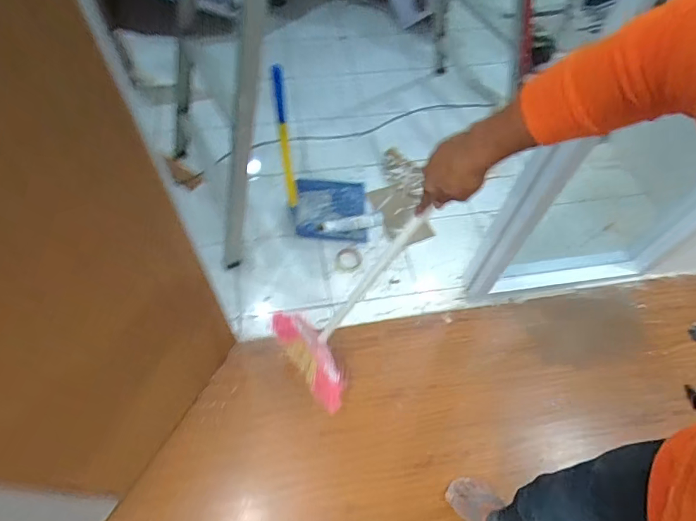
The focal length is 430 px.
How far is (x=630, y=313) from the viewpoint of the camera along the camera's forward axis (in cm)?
145.0

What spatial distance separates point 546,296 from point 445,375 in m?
0.46

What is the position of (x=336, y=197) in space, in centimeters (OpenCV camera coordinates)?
(-4.5, -24.2, 164.5)

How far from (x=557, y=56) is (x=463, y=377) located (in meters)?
1.62

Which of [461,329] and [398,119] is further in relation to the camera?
[398,119]

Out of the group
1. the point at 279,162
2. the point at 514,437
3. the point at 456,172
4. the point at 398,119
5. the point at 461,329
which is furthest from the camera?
the point at 398,119

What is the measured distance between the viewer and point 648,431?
125.9 cm

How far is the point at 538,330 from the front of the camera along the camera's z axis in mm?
1413

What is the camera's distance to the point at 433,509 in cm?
113.0

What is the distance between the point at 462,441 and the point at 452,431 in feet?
0.12

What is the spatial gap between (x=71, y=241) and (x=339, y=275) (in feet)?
2.82

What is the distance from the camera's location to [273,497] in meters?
1.15

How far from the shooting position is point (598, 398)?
131.8 cm

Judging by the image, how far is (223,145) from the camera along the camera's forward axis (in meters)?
1.68

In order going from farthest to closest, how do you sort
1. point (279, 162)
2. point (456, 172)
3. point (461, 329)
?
1. point (279, 162)
2. point (461, 329)
3. point (456, 172)

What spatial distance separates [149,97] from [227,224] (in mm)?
732

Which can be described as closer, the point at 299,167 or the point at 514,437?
the point at 514,437

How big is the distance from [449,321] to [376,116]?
95.8 cm

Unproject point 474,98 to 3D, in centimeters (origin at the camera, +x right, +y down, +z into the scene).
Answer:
(59.4, -76.0, 200.2)

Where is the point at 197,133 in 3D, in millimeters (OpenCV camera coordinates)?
(-611, -519, 1738)

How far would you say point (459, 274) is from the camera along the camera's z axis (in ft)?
5.02

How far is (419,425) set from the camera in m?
1.25
